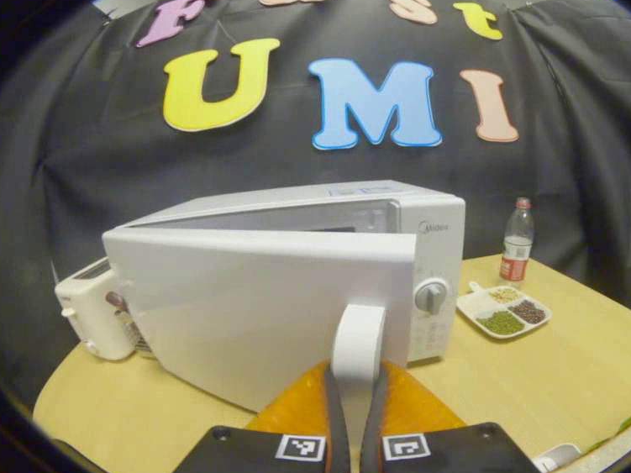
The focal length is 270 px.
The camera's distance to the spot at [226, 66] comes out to 61.5 cm.
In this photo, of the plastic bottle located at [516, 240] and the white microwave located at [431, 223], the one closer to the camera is the white microwave.
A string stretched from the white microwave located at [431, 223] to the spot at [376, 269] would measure 17.2 cm.
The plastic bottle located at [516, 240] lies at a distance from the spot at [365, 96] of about 59.7 cm.
